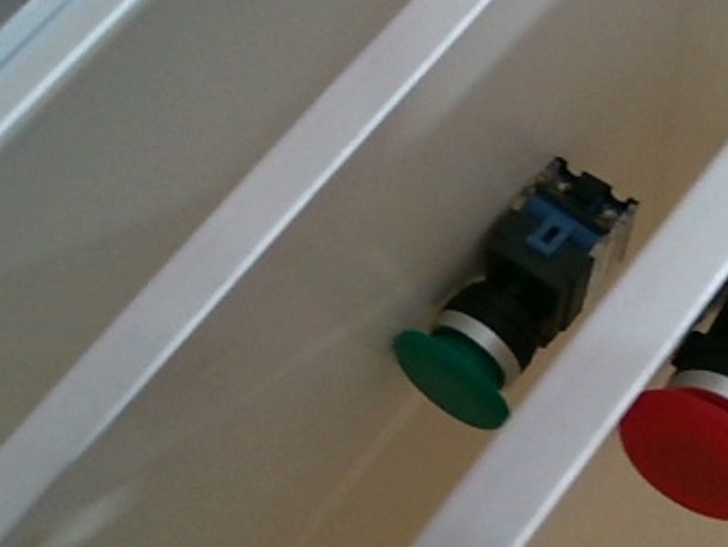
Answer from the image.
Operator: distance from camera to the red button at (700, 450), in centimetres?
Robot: 20.1
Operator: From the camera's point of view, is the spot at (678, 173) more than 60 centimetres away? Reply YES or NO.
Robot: NO
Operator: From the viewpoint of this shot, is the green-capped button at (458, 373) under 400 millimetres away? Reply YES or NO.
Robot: YES
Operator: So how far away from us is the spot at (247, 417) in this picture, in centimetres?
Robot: 18.3
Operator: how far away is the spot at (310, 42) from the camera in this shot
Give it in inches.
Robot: 8.8
